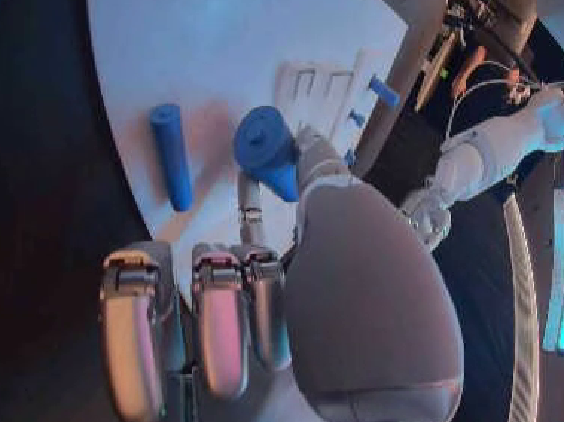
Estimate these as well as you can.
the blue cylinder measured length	51 millimeters
